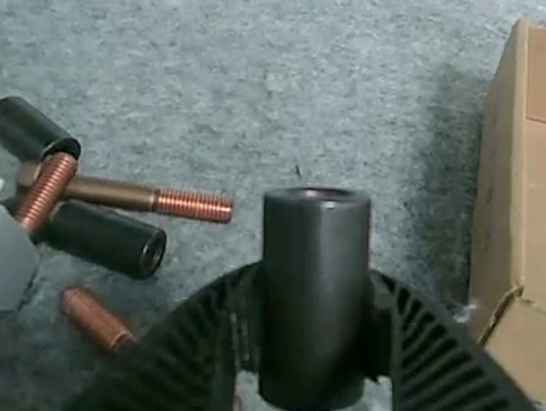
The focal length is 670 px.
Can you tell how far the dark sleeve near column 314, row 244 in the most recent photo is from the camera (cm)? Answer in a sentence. Measured from the camera, the dark sleeve near column 314, row 244 in the most recent photo is 11.7 centimetres away.
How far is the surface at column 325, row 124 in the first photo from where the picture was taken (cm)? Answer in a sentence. The distance between the lens and the surface at column 325, row 124 in the first photo is 30.1 centimetres.
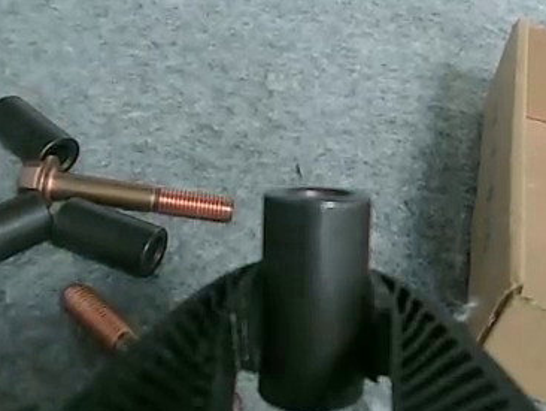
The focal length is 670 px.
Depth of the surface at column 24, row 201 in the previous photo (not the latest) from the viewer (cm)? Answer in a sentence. The range from the camera to the surface at column 24, row 201 in the previous photo (not the latest) is 23.4 centimetres.
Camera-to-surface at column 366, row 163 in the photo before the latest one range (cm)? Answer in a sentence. The camera sees the surface at column 366, row 163 in the photo before the latest one at a depth of 28.5 centimetres.
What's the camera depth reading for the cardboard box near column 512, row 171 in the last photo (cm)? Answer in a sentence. The estimated depth of the cardboard box near column 512, row 171 in the last photo from the camera is 21.3 centimetres.
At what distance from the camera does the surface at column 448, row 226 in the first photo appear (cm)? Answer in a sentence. The range from the camera to the surface at column 448, row 226 in the first photo is 26.5 centimetres.
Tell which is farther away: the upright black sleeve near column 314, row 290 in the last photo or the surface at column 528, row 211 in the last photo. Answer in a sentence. Seen from the camera, of the upright black sleeve near column 314, row 290 in the last photo and the surface at column 528, row 211 in the last photo the further one is the surface at column 528, row 211 in the last photo.
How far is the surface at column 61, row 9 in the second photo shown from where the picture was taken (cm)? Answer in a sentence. The surface at column 61, row 9 in the second photo shown is at a depth of 34.4 centimetres.
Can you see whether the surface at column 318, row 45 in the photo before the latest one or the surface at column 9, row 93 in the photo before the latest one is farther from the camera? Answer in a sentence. Given the surface at column 318, row 45 in the photo before the latest one and the surface at column 9, row 93 in the photo before the latest one, the farther one from the lens is the surface at column 318, row 45 in the photo before the latest one.
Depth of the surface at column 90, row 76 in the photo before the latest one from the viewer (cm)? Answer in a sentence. The distance between the lens and the surface at column 90, row 76 in the photo before the latest one is 30.9 centimetres.
